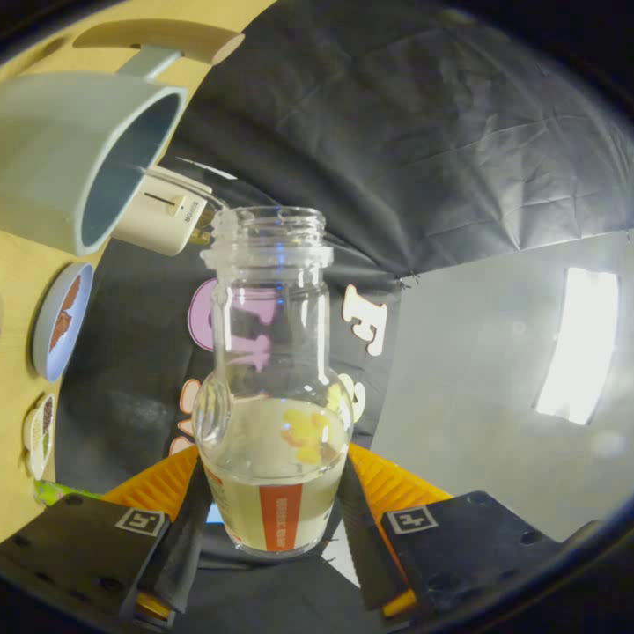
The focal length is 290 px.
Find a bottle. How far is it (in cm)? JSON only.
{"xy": [271, 415], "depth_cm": 8.9}
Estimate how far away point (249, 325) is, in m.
0.089
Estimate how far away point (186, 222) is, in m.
0.363
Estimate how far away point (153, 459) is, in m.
0.697
